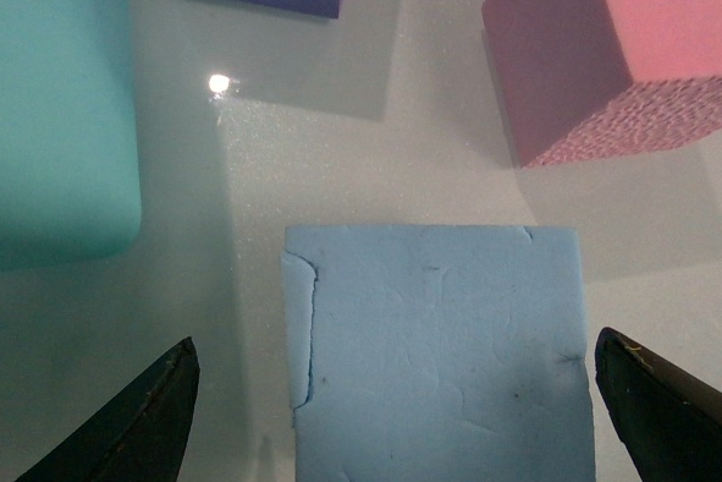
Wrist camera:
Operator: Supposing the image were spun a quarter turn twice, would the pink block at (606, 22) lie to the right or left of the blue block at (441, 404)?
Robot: Left
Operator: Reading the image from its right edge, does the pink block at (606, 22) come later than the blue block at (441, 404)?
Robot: No
